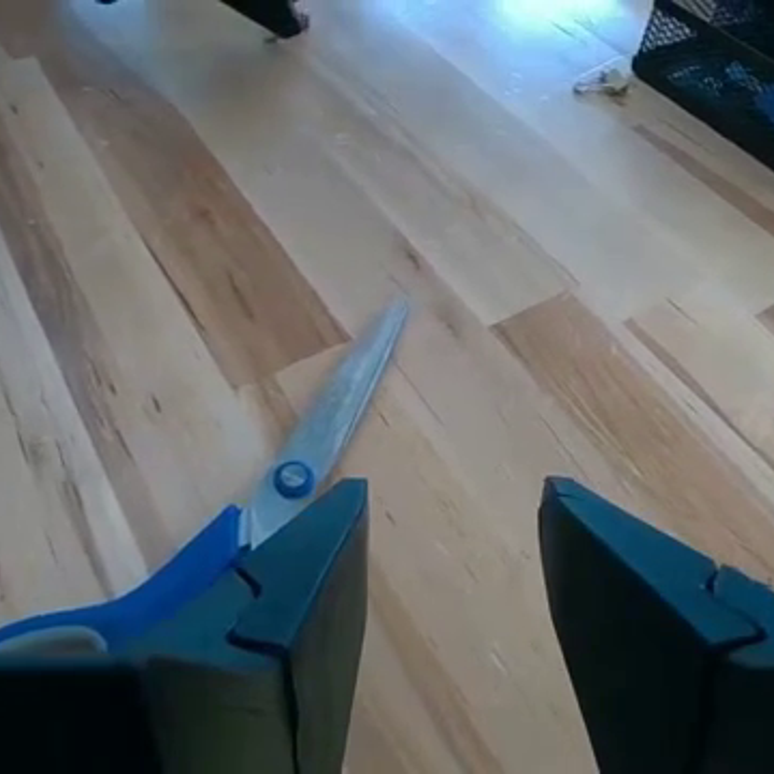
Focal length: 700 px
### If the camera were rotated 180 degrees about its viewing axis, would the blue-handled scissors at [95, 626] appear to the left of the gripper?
No.

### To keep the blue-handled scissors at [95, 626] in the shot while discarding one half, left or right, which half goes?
Right.

